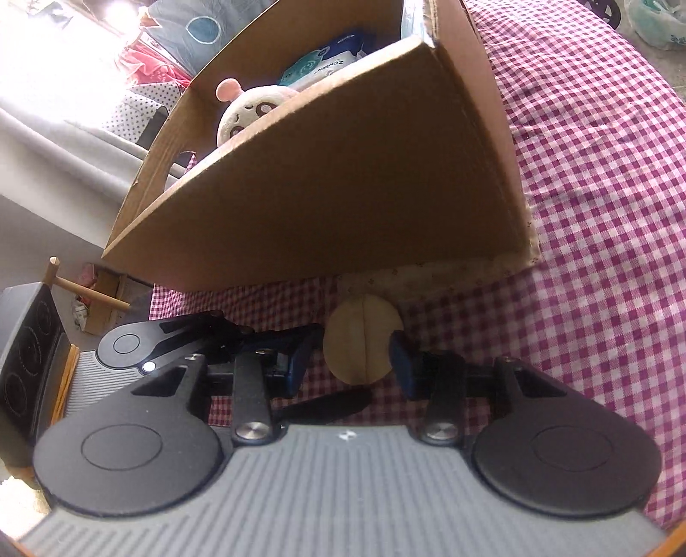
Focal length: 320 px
pixel [111, 53] behind pixel [452, 367] (depth): 143.5 centimeters.
Distance (pixel [111, 53], pixel [452, 367]): 287.1 centimeters.
depth to pixel [279, 439]: 6.1 centimeters.
pixel [573, 46] depth (from camera): 17.7 centimeters.
